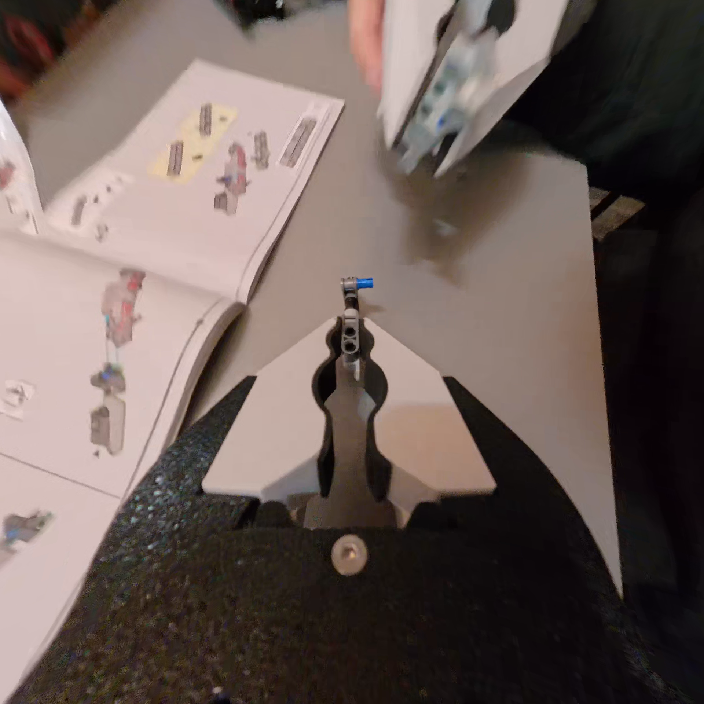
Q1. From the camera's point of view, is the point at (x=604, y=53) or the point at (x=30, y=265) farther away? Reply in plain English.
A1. The point at (x=604, y=53) lies farther out.

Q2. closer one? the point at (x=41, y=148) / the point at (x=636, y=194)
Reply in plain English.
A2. The point at (x=41, y=148) is in front.

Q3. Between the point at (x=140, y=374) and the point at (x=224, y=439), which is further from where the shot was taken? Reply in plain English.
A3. It would be the point at (x=140, y=374).

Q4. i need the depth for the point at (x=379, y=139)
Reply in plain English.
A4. Approximately 230 millimeters.

